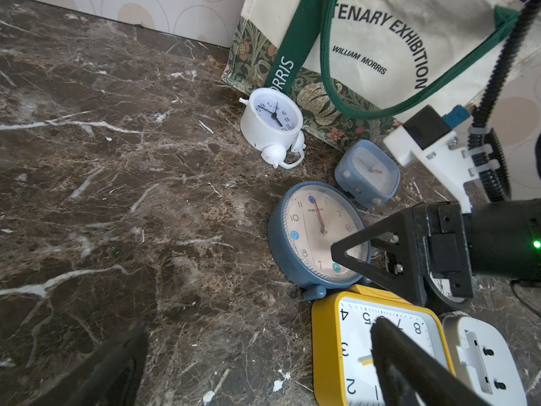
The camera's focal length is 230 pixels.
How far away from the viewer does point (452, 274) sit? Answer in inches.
It's roughly 6.8 in from the lens.
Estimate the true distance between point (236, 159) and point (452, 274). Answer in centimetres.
Close to 24.9 cm.
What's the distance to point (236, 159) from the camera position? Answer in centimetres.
30.9 cm.
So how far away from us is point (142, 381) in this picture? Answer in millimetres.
Point (142, 381) sits about 172 mm away.
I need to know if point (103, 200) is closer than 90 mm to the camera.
no
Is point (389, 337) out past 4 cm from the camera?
yes
